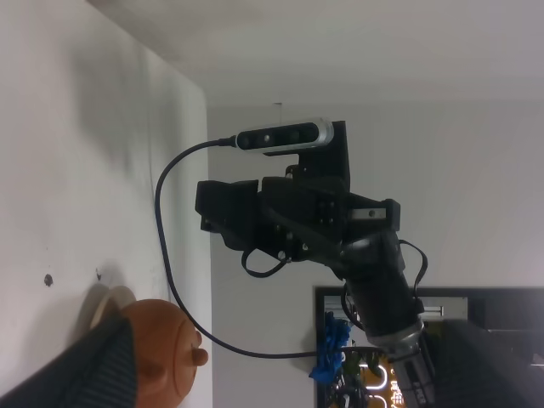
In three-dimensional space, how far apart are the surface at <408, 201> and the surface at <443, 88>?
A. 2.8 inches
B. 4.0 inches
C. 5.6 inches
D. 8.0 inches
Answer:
D. 8.0 inches
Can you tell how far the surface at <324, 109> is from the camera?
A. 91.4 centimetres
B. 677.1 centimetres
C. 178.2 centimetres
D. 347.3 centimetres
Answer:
A. 91.4 centimetres
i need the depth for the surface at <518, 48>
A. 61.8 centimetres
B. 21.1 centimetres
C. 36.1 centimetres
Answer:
A. 61.8 centimetres
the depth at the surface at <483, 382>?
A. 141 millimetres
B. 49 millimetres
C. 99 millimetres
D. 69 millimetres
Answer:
C. 99 millimetres
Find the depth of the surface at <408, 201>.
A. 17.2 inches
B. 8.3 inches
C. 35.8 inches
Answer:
C. 35.8 inches
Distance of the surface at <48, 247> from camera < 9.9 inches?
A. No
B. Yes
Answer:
A. No
